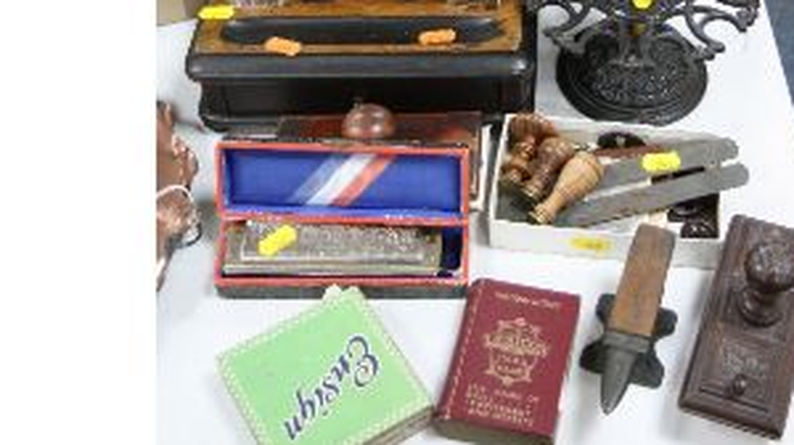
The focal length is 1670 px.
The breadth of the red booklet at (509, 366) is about 7.4 centimetres.
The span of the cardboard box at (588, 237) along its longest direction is 16.6 centimetres.
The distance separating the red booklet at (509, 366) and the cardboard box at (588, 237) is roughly 11.9 centimetres.
